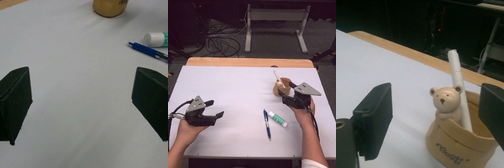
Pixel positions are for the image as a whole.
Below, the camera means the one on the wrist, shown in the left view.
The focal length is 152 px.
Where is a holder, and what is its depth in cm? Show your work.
Location: (110, 7)
Edge pixels: (93, 8), (125, 8)
Size in pixels = 125 - 93 = 32 px
Physical size: about 7.3 cm
Depth = focal length * physical size / size in pixels = 152 * 7.3 / 32 = 34.7 cm
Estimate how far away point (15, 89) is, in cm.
8.1
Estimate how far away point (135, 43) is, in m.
0.27
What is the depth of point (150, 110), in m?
0.09
